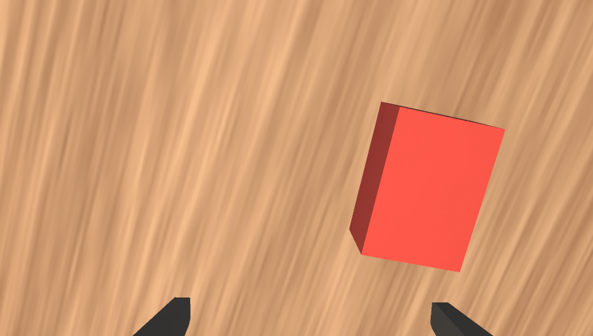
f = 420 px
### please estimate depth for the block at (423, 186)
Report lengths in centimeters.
13.6 cm.

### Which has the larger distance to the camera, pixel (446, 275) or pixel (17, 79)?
Pixel (446, 275).

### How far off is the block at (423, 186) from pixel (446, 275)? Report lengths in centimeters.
5.5 cm.

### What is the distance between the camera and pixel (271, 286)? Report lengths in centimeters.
16.7 cm.

